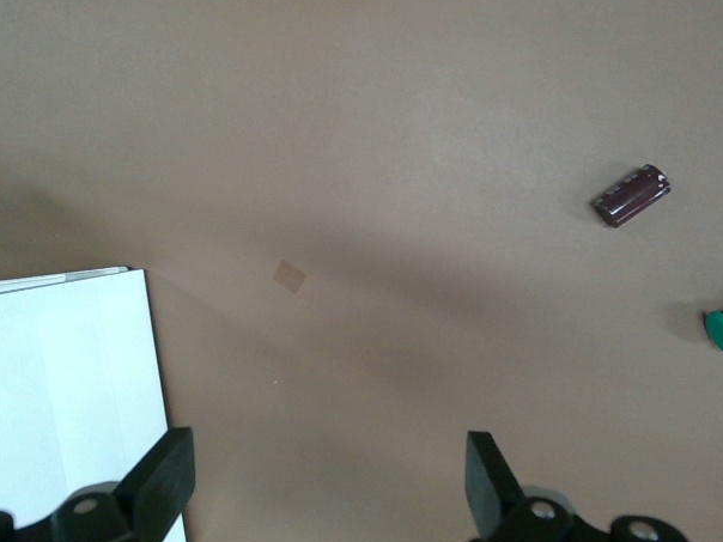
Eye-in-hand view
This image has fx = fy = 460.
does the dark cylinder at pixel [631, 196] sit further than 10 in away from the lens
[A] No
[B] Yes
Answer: B
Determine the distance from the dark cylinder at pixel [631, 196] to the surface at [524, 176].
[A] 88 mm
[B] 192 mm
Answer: A
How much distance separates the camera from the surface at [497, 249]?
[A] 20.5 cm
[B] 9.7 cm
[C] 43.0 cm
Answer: C
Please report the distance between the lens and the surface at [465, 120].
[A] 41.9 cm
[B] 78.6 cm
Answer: A
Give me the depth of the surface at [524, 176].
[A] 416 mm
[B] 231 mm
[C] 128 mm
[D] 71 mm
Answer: A
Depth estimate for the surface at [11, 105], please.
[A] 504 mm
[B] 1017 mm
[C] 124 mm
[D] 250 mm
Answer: A
